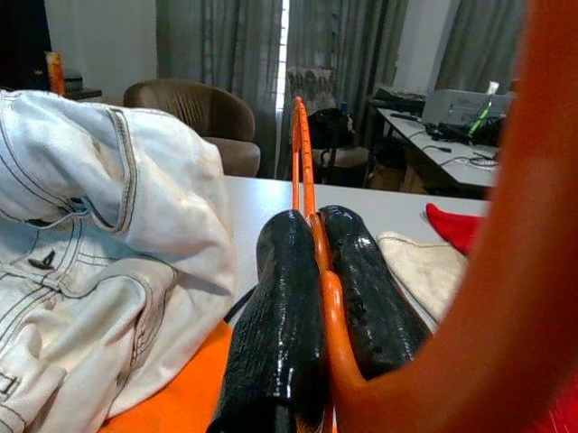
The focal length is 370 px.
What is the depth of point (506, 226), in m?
0.064
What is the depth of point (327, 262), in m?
0.077
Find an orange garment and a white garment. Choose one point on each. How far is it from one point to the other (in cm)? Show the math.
Orange garment: at (183, 406), depth ≈ 23.9 cm
White garment: at (103, 325), depth ≈ 21.4 cm
Difference across the image ≈ 7.2 cm
Depth difference = 23.9 − 21.4 = 2.5 cm
Straight-line distance = √(difference across the image² + depth difference²) = √(7.2² + 2.5²) = 7.6 cm
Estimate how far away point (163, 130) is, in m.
0.256
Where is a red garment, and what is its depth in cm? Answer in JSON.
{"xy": [456, 227], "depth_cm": 57.2}
